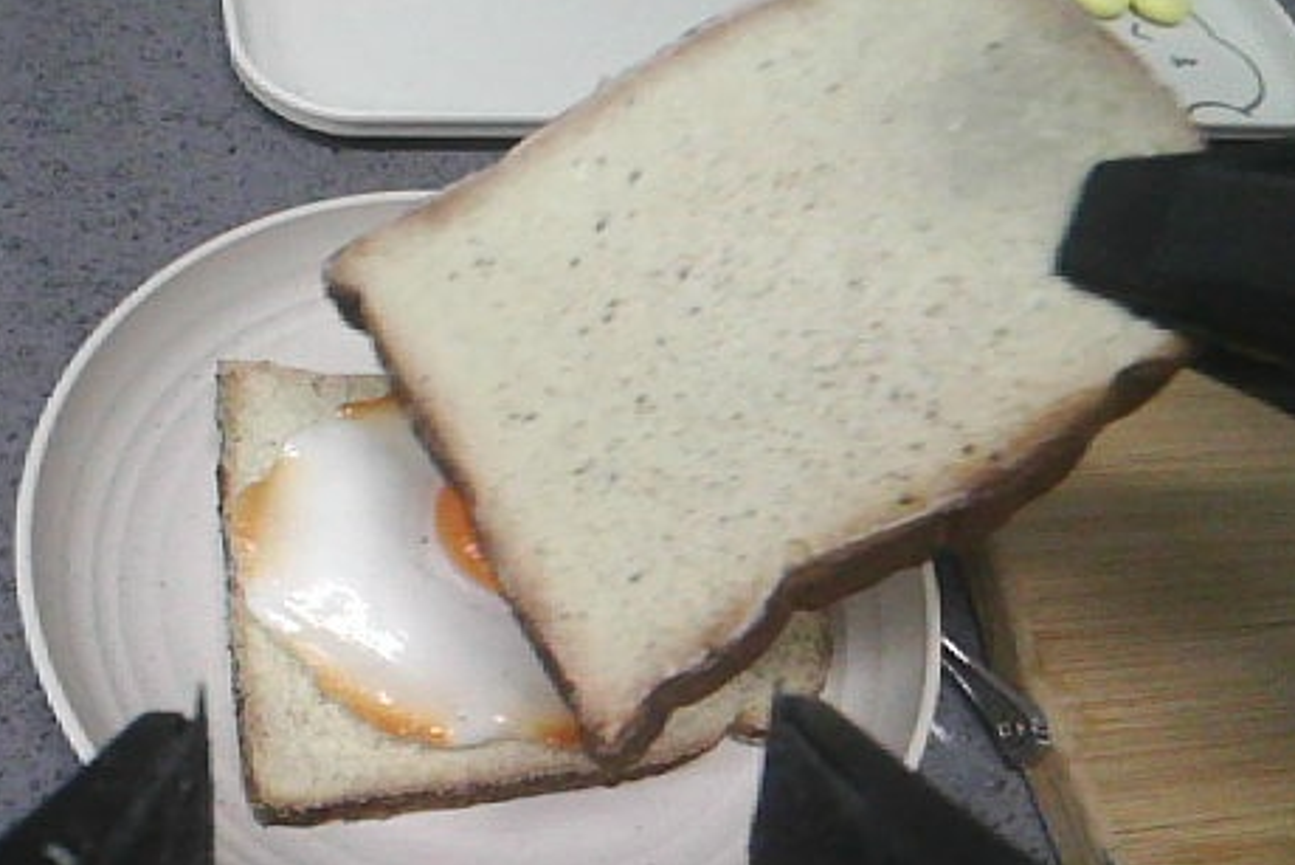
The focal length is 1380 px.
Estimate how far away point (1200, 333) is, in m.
0.219
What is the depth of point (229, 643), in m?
0.284
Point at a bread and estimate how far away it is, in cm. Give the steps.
Position in the image: (741, 347)
Edge pixels: (656, 56), (956, 543)
Size in the image = sqrt((956 - 656)**2 + (543 - 56)**2) = 572 px
Real size ~ 9.8 cm
Distance = focal length * real size / size in the image = 1380 * 9.8 / 572 = 23.6 cm
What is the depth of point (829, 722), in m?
0.108
